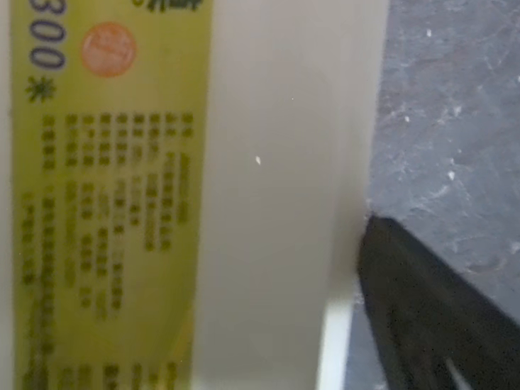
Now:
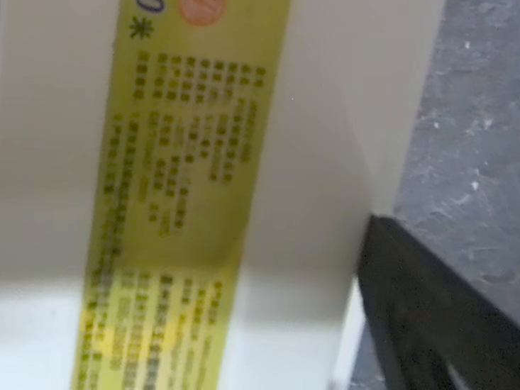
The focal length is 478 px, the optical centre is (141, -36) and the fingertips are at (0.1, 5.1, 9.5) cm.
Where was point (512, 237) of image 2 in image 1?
[493, 223]
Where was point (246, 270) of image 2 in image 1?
[201, 344]
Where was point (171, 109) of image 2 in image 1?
[89, 176]
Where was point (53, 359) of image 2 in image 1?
out of view
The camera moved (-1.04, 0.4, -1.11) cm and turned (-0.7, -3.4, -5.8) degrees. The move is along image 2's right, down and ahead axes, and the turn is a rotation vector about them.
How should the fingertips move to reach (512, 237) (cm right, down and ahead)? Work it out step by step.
Same point in image 1: (493, 223)
Lens distortion: small
With the camera's turn undone = (493, 223) rotated by (0.7, 3.4, 5.8) degrees = (507, 264)
Shift in y = 264 - 237 = 27 px
Pixels from centre = 264 - (-36) = 300 px
Depth = (focal length · move down - pixels from centre · move ahead) / shift = (478 · 0.4 - 300 · (-1.11)) / 27 = (191.2 - (-333)) / 27 = 524.2 / 27 = 19.4 cm
Right of the camera ≈ 15.1 cm
Down from the camera ≈ 10.4 cm
From the fingertips = (right, down, depth) - fingertips = (15.1, 10.4, 19.4) - (0.1, 5.1, 9.5) = (15.0, 5.3, 9.9) cm
If I closed now, would that point be between the fingertips? no
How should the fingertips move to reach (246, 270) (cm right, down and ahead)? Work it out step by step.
Same point in image 1: (201, 344)
Lens distortion: small
With the camera's turn undone = (201, 344) rotated by (0.7, 3.4, 5.8) degrees = (191, 343)
Shift in y = 343 - 270 = 73 px
Pixels from centre = 343 - (-36) = 379 px
Depth = (focal length · move down - pixels from centre · move ahead) / shift = (478 · 0.4 - 379 · (-1.11)) / 73 = (191.2 - (-420.69)) / 73 = 611.89 / 73 = 8.4 cm
Right of the camera ≈ 1.9 cm
Down from the camera ≈ 5.0 cm
From the fingertips = (right, down, depth) - fingertips = (1.9, 5.0, 8.4) - (0.1, 5.1, 9.5) = (1.8, -0.1, -1.1) cm
If I closed now, would that point be between the fingertips? yes
